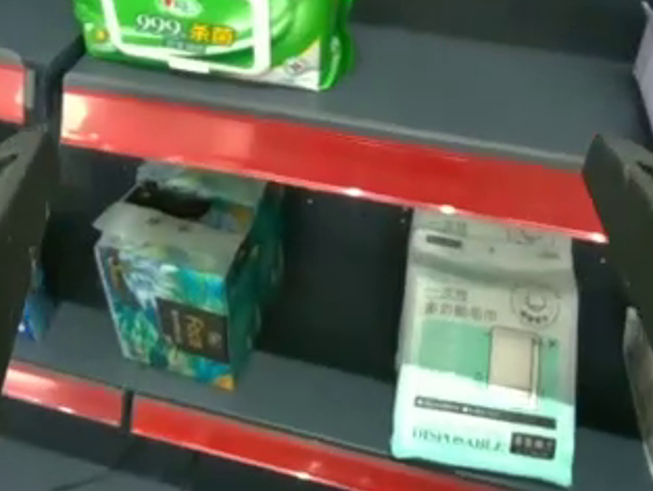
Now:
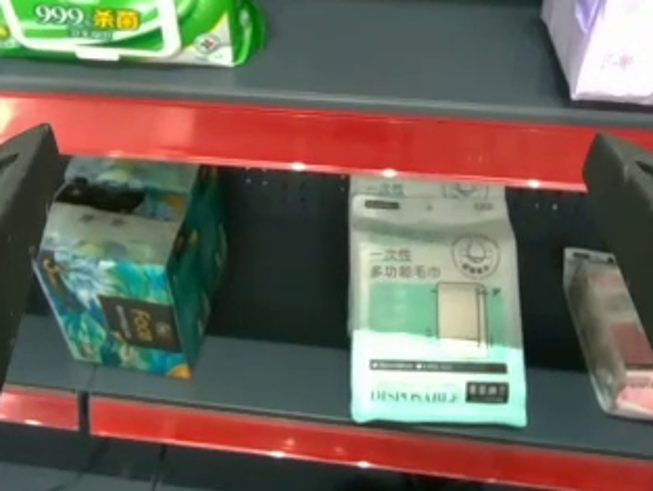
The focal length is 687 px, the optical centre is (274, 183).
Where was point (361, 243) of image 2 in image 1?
[419, 277]
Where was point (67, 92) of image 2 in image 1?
[153, 99]
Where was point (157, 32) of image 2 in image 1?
[249, 50]
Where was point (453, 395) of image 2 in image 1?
[497, 444]
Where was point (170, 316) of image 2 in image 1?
[222, 326]
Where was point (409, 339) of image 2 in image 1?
[458, 380]
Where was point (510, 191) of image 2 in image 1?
[576, 243]
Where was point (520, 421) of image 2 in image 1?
[565, 480]
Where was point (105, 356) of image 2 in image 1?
[153, 357]
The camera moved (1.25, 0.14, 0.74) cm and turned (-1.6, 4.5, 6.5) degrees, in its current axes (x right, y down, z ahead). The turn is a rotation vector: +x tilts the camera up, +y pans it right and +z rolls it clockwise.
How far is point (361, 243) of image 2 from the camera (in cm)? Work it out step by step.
In image 1: (419, 277)
Lens distortion: small
Corrected for the turn = (419, 277) rotated by (1.6, -4.5, -6.5) degrees = (372, 243)
Disparity in x = 372 - 361 = 11 px
Pixels from centre = 372 - 274 = 98 px
Depth = (focal length · move right - pixels from centre · move ahead) / disparity = (687 · 1.25 - 98 · 0.74) / 11 = (858.75 - 72.52) / 11 = 786.23 / 11 = 71.5 cm
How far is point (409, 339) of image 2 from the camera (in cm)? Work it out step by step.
In image 1: (458, 380)
Lens distortion: small
Corrected for the turn = (458, 380) rotated by (1.6, -4.5, -6.5) degrees = (420, 338)
Disparity in x = 420 - 409 = 11 px
Pixels from centre = 420 - 274 = 146 px
Depth = (focal length · move right - pixels from centre · move ahead) / disparity = (687 · 1.25 - 146 · 0.74) / 11 = (858.75 - 108.04) / 11 = 750.71 / 11 = 68.2 cm
